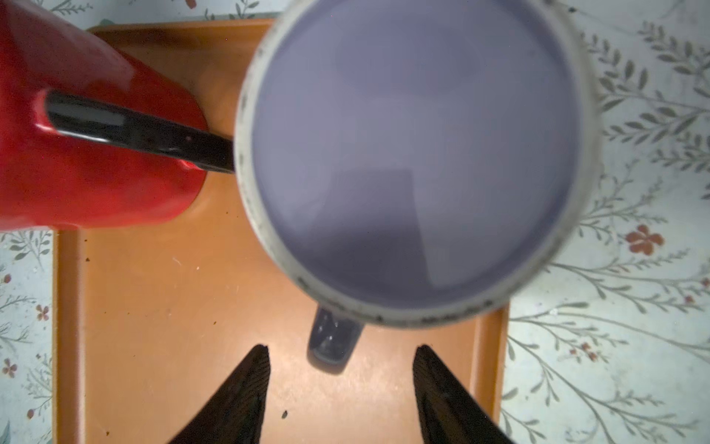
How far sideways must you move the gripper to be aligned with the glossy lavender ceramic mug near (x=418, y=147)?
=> 1.7cm right.
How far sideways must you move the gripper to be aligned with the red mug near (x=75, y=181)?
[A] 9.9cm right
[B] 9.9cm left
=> [B]
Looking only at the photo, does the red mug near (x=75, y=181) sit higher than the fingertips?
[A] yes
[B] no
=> [A]
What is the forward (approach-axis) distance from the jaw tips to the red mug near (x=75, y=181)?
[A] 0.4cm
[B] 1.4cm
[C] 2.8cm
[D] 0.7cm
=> [C]
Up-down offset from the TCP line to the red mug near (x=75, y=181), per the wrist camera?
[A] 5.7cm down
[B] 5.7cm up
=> [B]
